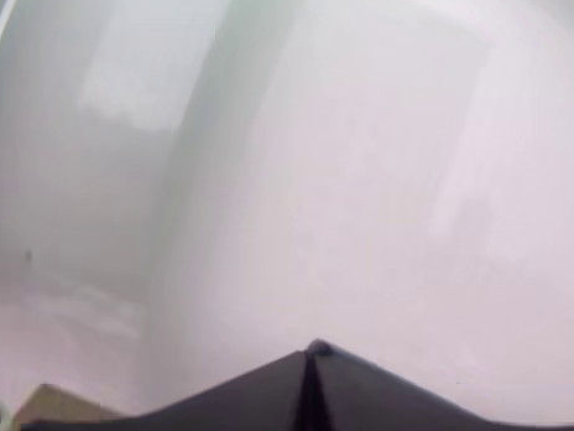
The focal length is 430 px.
Question: Please report the distance between the lens and the spot at pixel <406, 165>.
Answer: Approximately 78.2 cm

Question: How far does the camera sit from the spot at pixel <322, 321>?
Answer: Approximately 79.5 cm

Question: From where this photo was taken, how far away is the spot at pixel <422, 377>?
Answer: Approximately 81.9 cm

Question: the depth at the spot at pixel <458, 48>?
Answer: Approximately 77.0 cm

Question: What's the depth to the spot at pixel <41, 52>?
Answer: Approximately 71.8 cm

Question: I'm wondering how far the spot at pixel <41, 52> is from the spot at pixel <516, 164>.
Answer: Approximately 100.0 cm

